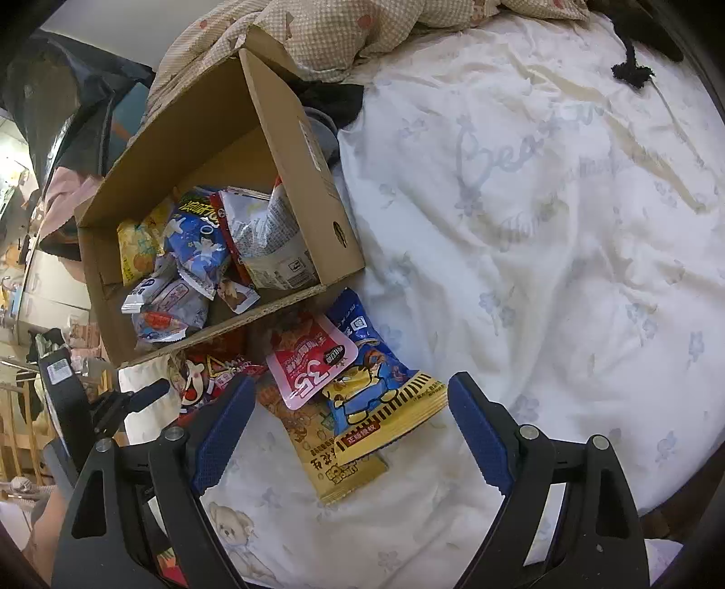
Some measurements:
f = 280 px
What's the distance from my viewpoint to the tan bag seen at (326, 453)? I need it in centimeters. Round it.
18 cm.
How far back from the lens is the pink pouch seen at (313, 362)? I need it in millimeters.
180 mm.
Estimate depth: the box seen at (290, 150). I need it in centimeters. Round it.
15 cm.
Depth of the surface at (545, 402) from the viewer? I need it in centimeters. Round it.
14 cm.
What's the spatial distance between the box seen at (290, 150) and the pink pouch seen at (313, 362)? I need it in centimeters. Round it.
14 cm.
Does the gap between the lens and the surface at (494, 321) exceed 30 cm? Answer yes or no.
No.
